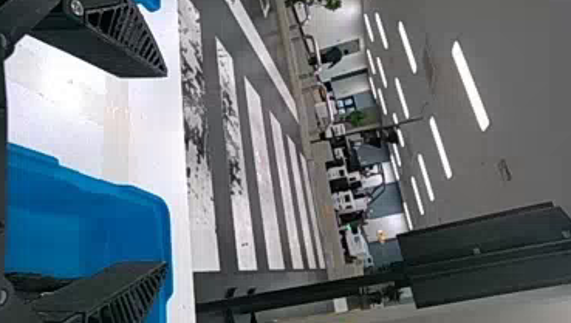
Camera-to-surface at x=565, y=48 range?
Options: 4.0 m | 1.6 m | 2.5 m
2.5 m

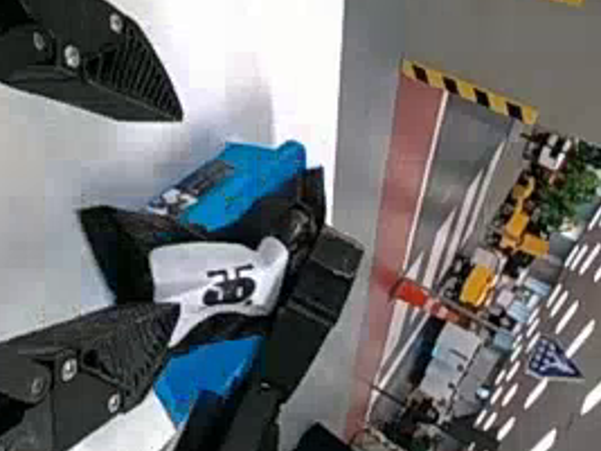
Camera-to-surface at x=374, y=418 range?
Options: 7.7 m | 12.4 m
7.7 m

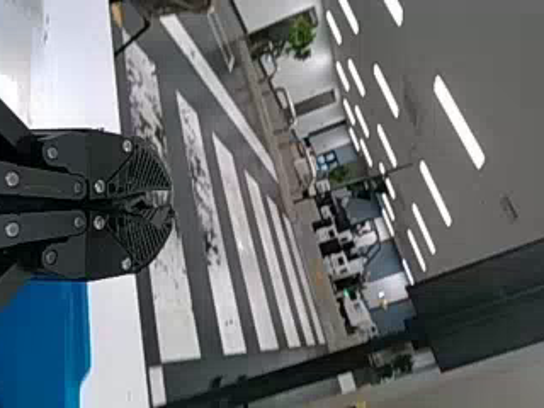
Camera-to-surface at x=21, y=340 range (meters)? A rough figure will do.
0.3 m

